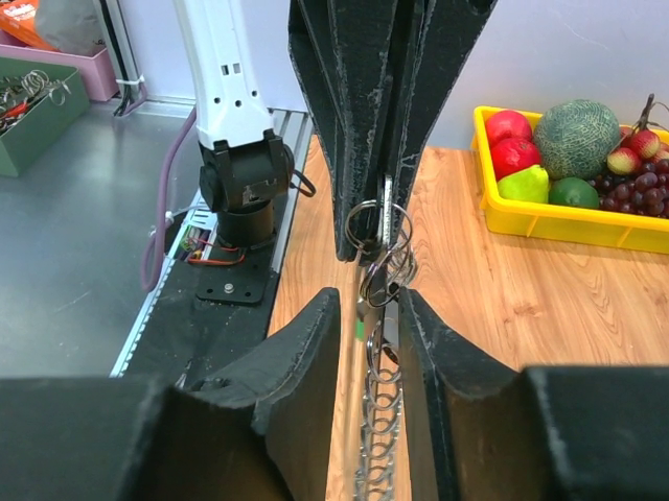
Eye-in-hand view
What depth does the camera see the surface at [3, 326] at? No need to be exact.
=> ~0.46m.
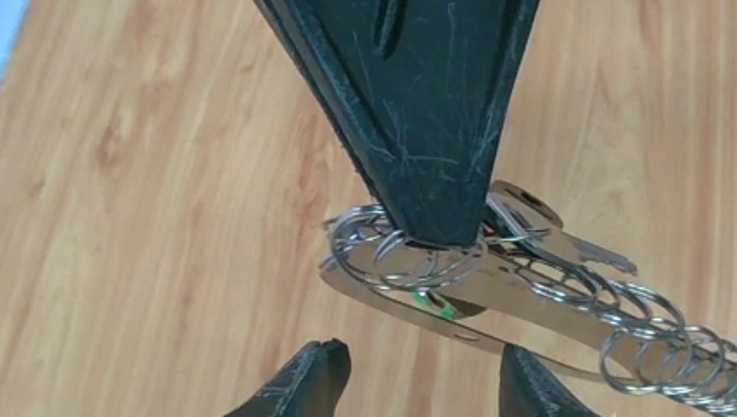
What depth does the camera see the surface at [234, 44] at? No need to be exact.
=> ~0.58m.
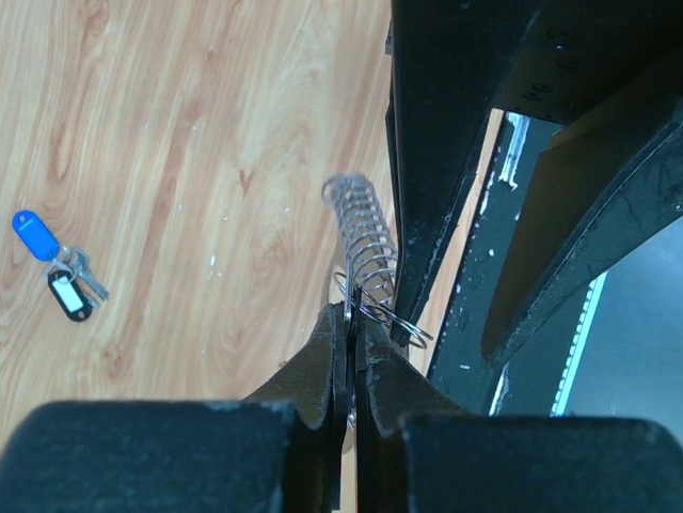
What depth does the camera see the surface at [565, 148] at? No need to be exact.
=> ~0.13m.
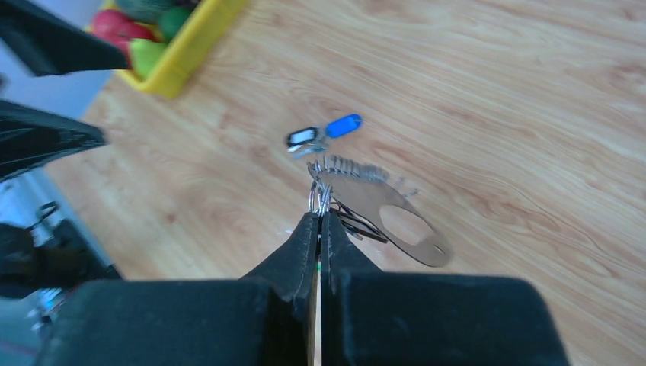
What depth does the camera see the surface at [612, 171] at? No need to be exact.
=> ~0.31m.
